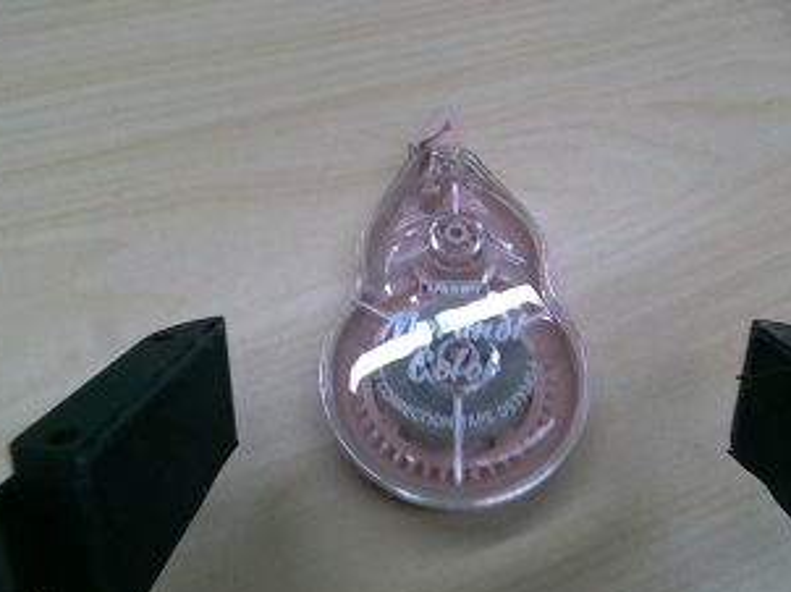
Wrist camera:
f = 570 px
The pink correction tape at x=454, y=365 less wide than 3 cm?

No

